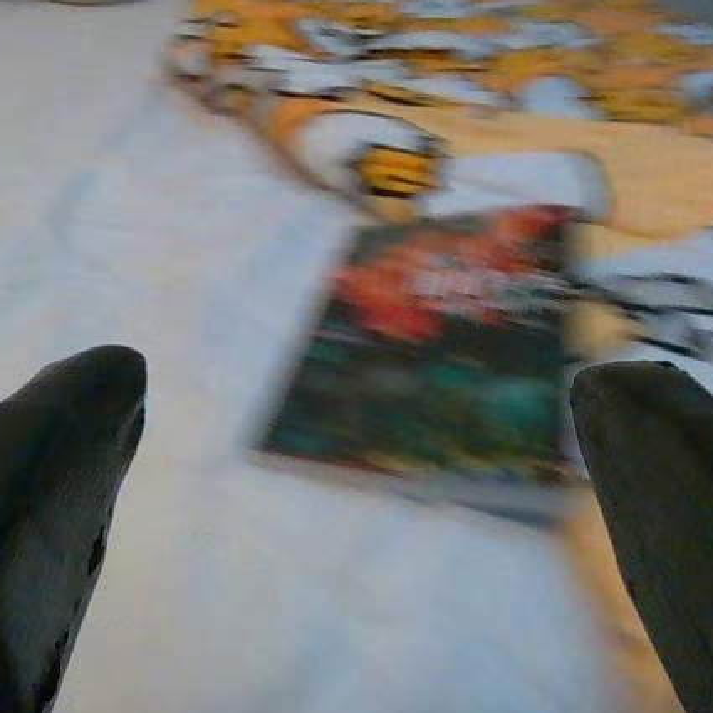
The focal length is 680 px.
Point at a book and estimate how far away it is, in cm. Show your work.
Location: (423, 388)
Endpoints: (292, 366), (565, 360)
Apparent size = √((565 - 292)² + (366 - 360)²) = 273 px
Real size ≈ 13.1 cm
Depth = focal length · real size / apparent size = 680 · 13.1 / 273 = 32.6 cm
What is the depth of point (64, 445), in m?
0.072
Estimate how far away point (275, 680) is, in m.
0.243
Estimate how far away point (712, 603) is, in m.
0.069
